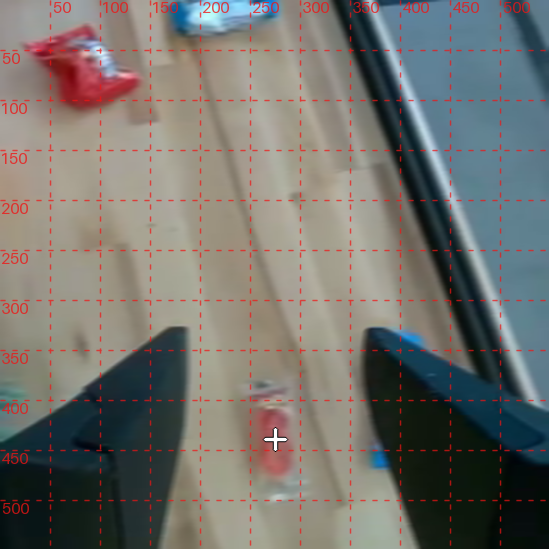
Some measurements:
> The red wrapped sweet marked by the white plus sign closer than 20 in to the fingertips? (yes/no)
yes
